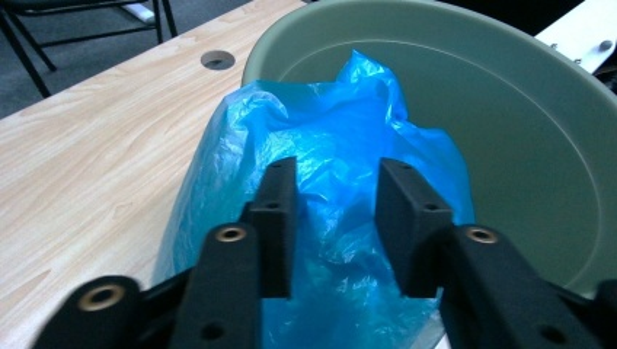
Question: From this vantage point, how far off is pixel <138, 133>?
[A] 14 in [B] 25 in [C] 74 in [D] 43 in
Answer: A

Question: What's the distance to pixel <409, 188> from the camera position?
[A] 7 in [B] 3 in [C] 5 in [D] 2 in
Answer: B

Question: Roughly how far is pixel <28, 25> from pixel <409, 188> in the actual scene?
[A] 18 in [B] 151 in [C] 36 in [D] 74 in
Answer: D

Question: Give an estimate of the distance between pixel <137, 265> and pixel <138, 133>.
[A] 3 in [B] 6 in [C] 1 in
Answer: B

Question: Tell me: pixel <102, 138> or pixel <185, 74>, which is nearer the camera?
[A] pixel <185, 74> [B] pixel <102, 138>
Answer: B

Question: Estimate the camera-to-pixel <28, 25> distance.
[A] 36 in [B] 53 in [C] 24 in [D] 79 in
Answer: B

